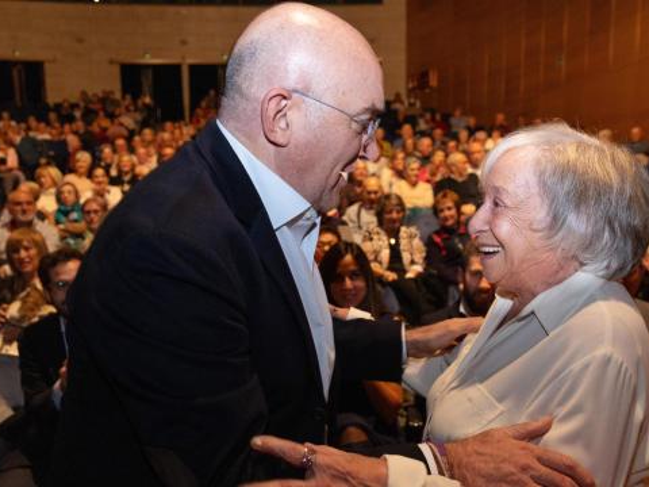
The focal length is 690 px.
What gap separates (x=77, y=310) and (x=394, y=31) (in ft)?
62.6

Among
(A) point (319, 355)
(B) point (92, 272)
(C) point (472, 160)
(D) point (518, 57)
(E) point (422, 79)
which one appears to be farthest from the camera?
(E) point (422, 79)

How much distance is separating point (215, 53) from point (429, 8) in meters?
6.06

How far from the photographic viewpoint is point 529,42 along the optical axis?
13334 millimetres

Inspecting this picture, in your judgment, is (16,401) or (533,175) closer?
(533,175)

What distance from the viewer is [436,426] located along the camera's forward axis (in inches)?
55.2

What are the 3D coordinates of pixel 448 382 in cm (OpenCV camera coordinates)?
(27, 30, 150)

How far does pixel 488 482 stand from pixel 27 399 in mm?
2095

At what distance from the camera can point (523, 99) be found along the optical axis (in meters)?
13.6

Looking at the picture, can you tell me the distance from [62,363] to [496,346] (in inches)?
77.9

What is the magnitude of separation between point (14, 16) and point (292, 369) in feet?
64.7

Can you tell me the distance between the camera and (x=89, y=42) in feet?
61.9

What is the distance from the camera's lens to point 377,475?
1082 mm

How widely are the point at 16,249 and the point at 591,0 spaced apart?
1038 centimetres

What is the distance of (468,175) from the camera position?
7.67 metres

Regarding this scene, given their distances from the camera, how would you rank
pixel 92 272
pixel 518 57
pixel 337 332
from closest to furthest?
pixel 92 272, pixel 337 332, pixel 518 57

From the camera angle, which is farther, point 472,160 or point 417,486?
point 472,160

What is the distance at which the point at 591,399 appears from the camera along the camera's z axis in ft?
3.84

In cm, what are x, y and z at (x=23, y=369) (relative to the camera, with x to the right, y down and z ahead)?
(-118, 50, 274)

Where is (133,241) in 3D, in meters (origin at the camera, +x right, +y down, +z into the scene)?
(-0.27, 0.00, 0.98)

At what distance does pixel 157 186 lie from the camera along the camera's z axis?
1.08 m

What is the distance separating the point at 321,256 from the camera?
155 inches

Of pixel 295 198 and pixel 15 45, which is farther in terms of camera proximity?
pixel 15 45
